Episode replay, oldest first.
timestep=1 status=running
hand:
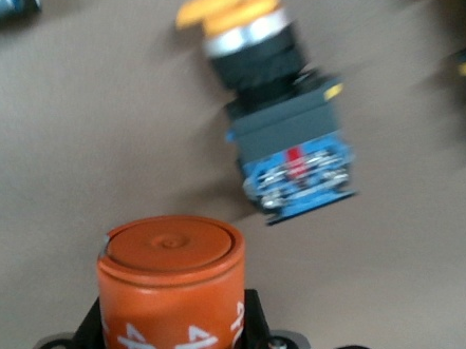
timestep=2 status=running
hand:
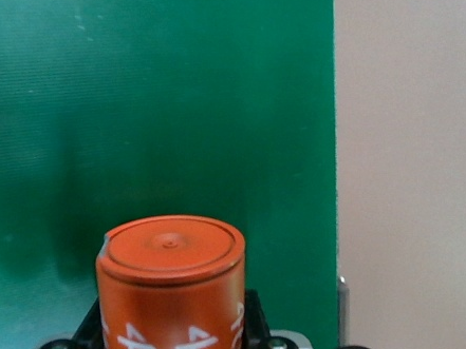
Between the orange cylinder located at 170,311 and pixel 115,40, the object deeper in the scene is pixel 115,40.
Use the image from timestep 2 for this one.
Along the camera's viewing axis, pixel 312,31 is 15.8 cm out.
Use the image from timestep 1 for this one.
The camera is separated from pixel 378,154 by 16.9 cm.
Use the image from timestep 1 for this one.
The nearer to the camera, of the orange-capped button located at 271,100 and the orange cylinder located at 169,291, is the orange cylinder.
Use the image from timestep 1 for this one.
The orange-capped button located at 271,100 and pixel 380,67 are 5.4 cm apart.
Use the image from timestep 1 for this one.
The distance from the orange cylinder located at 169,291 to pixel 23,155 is 8.6 cm.
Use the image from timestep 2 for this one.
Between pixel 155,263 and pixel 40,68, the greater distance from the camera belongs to pixel 40,68.
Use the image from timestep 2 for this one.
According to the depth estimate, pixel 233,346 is 11.9 cm from the camera.
